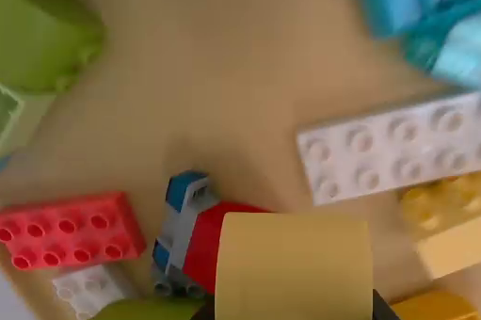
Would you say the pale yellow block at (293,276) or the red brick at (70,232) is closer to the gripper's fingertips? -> The pale yellow block.
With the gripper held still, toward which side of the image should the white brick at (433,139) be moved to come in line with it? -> Left.
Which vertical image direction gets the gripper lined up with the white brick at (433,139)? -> Up.
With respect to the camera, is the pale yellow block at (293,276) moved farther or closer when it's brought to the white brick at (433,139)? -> Farther.
